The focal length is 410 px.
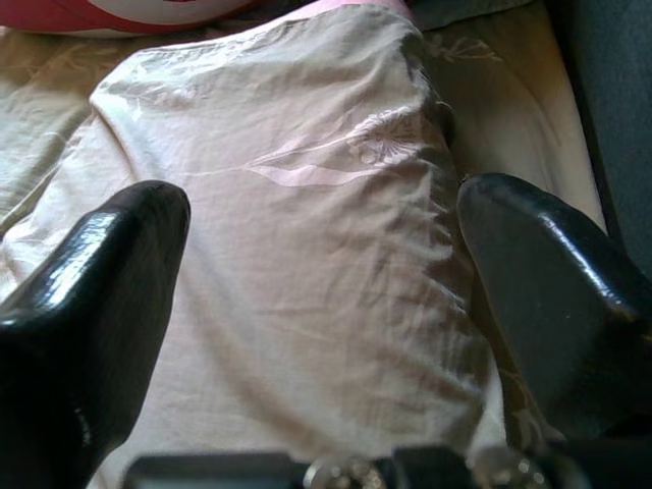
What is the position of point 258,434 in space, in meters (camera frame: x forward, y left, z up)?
(0.202, 0.034, -0.096)

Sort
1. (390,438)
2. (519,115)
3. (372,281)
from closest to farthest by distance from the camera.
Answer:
(390,438), (372,281), (519,115)

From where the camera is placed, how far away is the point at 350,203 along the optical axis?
0.265m

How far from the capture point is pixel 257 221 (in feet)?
0.921

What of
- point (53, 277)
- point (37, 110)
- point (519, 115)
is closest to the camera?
point (53, 277)

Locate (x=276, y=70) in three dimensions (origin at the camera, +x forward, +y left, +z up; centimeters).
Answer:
(36.6, 4.5, 15.2)

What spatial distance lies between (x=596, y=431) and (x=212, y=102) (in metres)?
0.380

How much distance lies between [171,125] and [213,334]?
226 mm

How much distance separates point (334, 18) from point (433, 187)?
213 mm

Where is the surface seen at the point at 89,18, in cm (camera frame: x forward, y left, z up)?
(62.1, 36.3, 34.0)

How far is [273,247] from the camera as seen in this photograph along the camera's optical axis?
0.264 metres

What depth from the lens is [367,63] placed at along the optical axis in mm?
335

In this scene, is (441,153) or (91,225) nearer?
(91,225)

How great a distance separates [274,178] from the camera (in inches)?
11.78

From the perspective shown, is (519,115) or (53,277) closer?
(53,277)

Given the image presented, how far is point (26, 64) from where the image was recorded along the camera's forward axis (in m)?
0.699

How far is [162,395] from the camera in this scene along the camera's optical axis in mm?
228

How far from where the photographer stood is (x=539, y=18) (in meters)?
0.523

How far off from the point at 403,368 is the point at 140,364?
15.9cm

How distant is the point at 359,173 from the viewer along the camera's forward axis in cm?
27.6

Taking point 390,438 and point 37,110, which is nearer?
point 390,438

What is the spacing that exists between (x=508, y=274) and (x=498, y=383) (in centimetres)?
18.1

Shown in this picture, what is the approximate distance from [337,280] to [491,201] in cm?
15.9
